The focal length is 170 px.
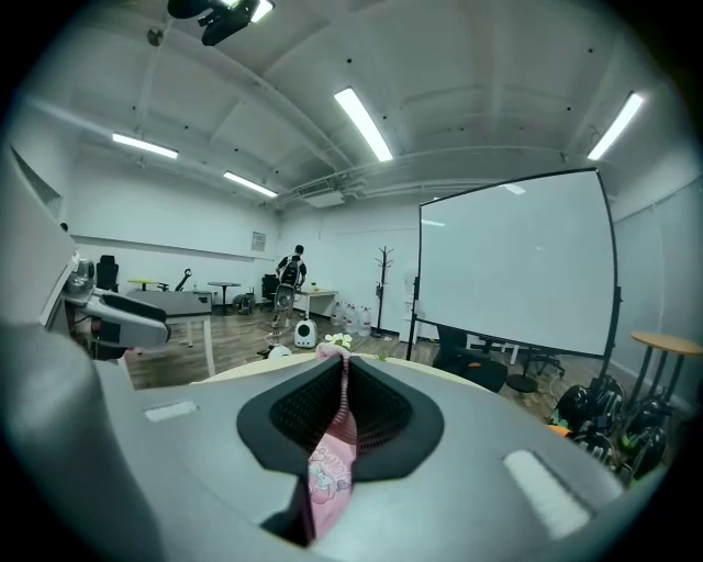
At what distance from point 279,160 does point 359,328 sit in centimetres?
388.3

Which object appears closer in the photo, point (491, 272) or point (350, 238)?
point (491, 272)

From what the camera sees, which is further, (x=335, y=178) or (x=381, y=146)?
(x=335, y=178)

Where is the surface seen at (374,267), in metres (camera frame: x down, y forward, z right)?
(-0.183, 3.363, 0.528)

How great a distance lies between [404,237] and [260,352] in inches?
116.58

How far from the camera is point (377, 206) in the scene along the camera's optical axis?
3.470 meters

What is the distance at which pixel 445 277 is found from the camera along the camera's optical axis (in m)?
1.004

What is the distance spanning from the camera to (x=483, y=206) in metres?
0.782

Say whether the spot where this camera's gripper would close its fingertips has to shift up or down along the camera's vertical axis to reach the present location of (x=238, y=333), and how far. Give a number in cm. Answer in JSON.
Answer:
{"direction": "down", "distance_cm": 91.7}

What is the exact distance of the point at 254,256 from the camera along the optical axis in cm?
451.1

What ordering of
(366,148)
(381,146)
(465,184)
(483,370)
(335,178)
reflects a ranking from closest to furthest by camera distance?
(483,370), (381,146), (465,184), (366,148), (335,178)

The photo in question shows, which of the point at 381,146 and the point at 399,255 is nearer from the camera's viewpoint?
the point at 381,146

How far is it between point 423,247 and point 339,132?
2.619 m

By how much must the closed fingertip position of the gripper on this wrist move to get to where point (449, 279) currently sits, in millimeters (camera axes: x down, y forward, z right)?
(-32, 871, 664)

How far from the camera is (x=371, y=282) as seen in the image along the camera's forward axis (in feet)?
10.988

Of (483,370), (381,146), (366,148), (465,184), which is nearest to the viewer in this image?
(483,370)

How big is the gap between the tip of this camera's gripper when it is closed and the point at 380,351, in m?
2.580

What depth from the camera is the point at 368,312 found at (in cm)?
320.5

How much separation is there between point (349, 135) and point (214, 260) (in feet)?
13.641

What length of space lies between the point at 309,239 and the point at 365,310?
249.6cm

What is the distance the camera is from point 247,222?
425.5cm

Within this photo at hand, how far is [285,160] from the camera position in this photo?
298.5cm

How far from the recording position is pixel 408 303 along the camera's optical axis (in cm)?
283.8

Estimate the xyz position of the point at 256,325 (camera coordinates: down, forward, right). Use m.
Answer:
(0.973, 2.970, -1.804)

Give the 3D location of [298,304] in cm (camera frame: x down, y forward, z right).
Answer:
(79.4, 450.1, -139.2)

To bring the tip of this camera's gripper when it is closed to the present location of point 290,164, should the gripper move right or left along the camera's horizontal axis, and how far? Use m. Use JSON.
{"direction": "left", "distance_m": 1.239}

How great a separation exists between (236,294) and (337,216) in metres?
3.443
